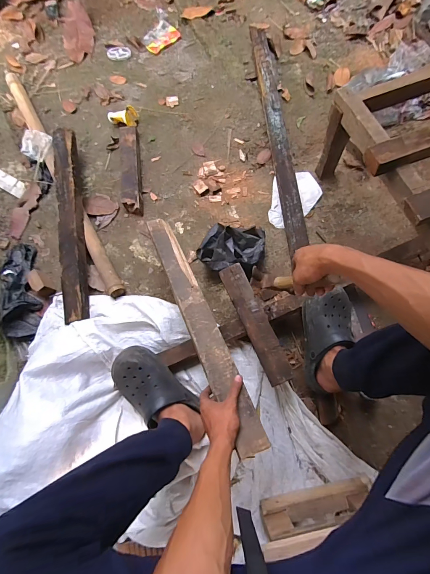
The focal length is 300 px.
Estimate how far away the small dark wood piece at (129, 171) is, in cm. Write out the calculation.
Edge pixels: (129, 126), (134, 215)
Actual span ≈ 30.5 cm
Apparent span = √((134 - 129)² + (215 - 126)²) = 89 px
Depth = focal length × actual span / apparent span = 300 × 30.5 / 89 = 102.8 cm
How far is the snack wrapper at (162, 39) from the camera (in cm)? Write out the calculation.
Edge pixels: (148, 51), (173, 26)
Actual span ≈ 15.2 cm
Apparent span = √((173 - 148)² + (51 - 26)²) = 35 px
Depth = focal length × actual span / apparent span = 300 × 15.2 / 35 = 130.3 cm
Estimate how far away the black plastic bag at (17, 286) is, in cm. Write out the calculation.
Edge pixels: (21, 243), (21, 341)
Actual span ≈ 29.6 cm
Apparent span = 341 - 243 = 98 px
Depth = focal length × actual span / apparent span = 300 × 29.6 / 98 = 90.6 cm
